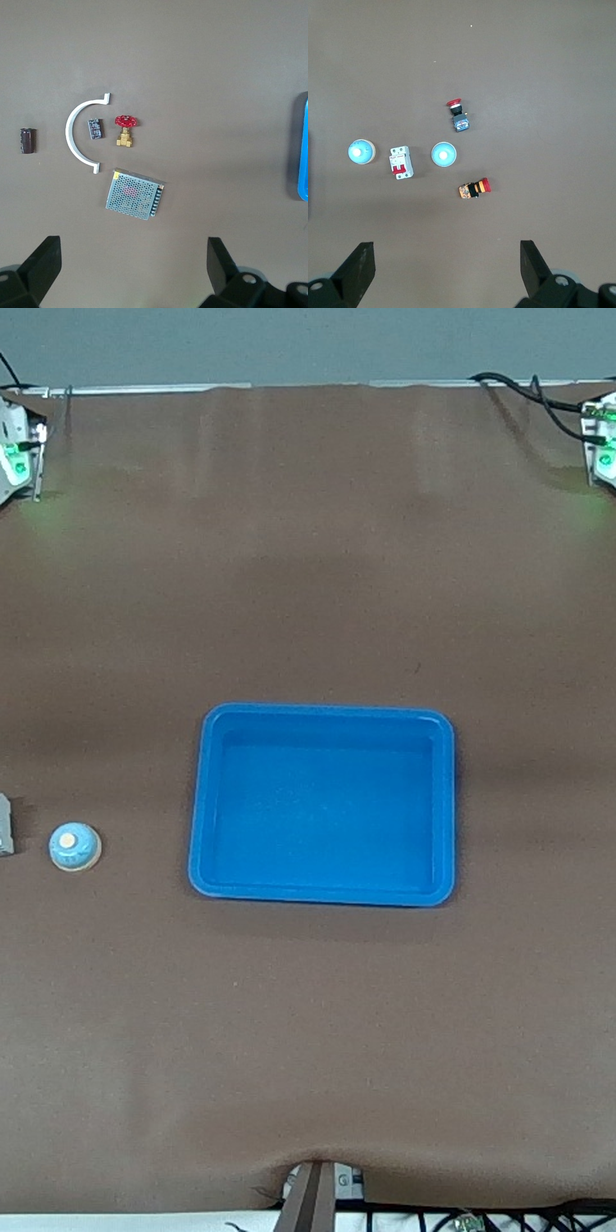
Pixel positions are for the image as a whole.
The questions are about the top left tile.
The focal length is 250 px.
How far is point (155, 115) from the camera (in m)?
0.61
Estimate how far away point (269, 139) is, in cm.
59.8
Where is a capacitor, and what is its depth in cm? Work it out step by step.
Pixel: (28, 141)
Opposite edges: (28, 128), (28, 153)
Span in the image = 153 - 128 = 25 px
True span ≈ 6.3 cm
Distance = focal length * true span / span in the image = 250 * 6.3 / 25 = 63.0 cm
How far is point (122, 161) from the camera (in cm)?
63.3
